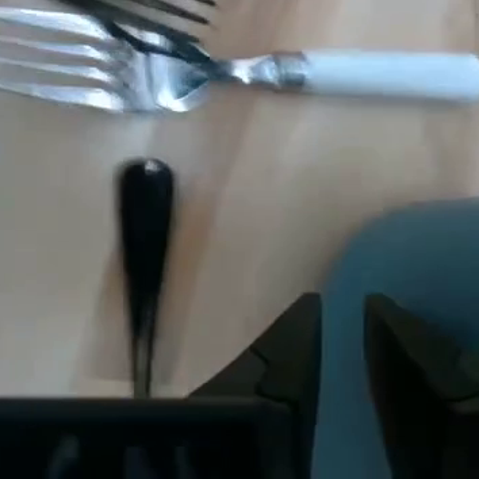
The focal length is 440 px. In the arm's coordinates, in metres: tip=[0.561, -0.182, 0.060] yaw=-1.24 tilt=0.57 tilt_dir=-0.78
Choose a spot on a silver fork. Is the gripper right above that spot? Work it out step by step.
Silver fork: at (144, 81)
Going straight down, the gripper lands at: (262, 276)
Gap right in the picture ≈ -0.038 m
Gap up in the picture ≈ 0.061 m
Picture right, in the arm's axes = (cos(yaw), sin(yaw)) = (cos(-1.24), sin(-1.24)) = (0.325, -0.946)
Picture up, in the arm's axes = (-sin(yaw), cos(yaw)) = (0.946, 0.325)
Move = gap right × picture right + gap up × picture up = -0.038 × (0.325, -0.946) + 0.061 × (0.946, 0.325) = (0.045, 0.056) m
New position = tip + move = (0.561, -0.182) + (0.045, 0.056) = (0.606, -0.126) m
Length of the move = √(0.045² + 0.056²) = 0.072 m
Lined up (within 0.02 m)? 0.072 ≥ 0.02, so no
